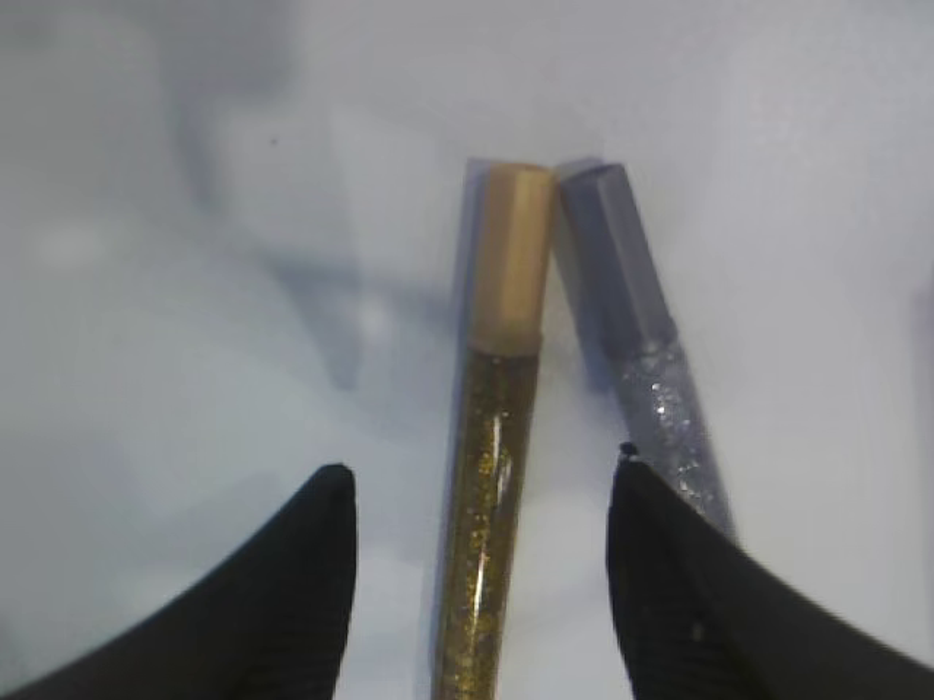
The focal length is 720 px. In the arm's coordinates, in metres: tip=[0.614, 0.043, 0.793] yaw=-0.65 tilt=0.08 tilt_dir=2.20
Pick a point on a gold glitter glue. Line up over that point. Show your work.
Gold glitter glue: pixel (496, 436)
Spot straight below the gripper: (486, 469)
Error right in the image ≈ 0.002 m
Error up in the image ≈ 0.007 m
Image right, in the arm's axes = (cos(yaw), sin(yaw)) = (cos(-0.65), sin(-0.65)) = (0.796, -0.605)
Image up, in the arm's axes = (-sin(yaw), cos(yaw)) = (0.605, 0.796)
Move = error right × image right + error up × image up = 0.002 × (0.796, -0.605) + 0.007 × (0.605, 0.796) = (0.006, 0.004) m
New position = tip + move = (0.614, 0.043) + (0.006, 0.004) = (0.620, 0.047) m
Distance to move = √(0.006² + 0.004²) = 0.007 m
Lined up before the move (within 0.02 m)? 0.007 < 0.02, so yes
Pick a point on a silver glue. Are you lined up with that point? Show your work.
Silver glue: pixel (629, 314)
Spot straight below the gripper: (486, 469)
Error right in the image ≈ 0.025 m
Error up in the image ≈ 0.030 m
Image right, in the arm's axes = (cos(yaw), sin(yaw)) = (cos(-0.65), sin(-0.65)) = (0.796, -0.605)
Image up, in the arm's axes = (-sin(yaw), cos(yaw)) = (0.605, 0.796)
Move = error right × image right + error up × image up = 0.025 × (0.796, -0.605) + 0.030 × (0.605, 0.796) = (0.038, 0.009) m
New position = tip + move = (0.614, 0.043) + (0.038, 0.009) = (0.652, 0.052) m
Distance to move = √(0.038² + 0.009²) = 0.039 m
Lined up (within 0.02 m)? 0.039 ≥ 0.02, so no
